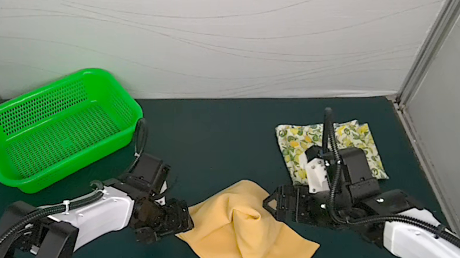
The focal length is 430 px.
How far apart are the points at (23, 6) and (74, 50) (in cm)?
16.1
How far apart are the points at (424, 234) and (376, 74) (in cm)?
76.6
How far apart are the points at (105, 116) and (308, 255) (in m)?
0.640
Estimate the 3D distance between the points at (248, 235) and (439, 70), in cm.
71.6
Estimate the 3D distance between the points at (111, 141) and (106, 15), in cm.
31.6
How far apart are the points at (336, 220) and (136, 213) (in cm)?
31.6
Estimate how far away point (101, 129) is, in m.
1.166
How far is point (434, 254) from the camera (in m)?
0.530
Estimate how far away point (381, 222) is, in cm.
59.2
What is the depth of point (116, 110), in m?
1.167
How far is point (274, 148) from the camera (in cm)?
113.8
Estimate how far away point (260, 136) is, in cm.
116.0
